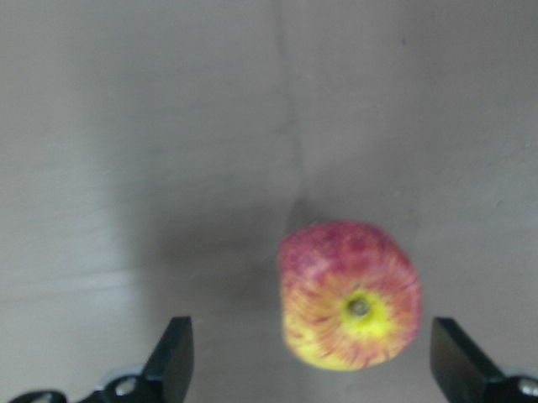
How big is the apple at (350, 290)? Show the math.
Actual size ≈ 6.3 cm
Edges: (345, 220), (356, 369)
Apparent size = √((356 − 345)² + (369 − 220)²) = 149 px
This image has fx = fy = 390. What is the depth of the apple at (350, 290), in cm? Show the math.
Distance = focal length × actual size ÷ apparent size = 390 × 6.3 ÷ 149 = 16.5 cm
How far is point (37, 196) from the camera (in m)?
0.21
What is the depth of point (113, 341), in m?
0.23
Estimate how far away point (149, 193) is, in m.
0.21
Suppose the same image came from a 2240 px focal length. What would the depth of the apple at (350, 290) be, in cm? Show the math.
Distance = focal length × actual size ÷ apparent size = 2240 × 6.3 ÷ 149 = 94.7 cm
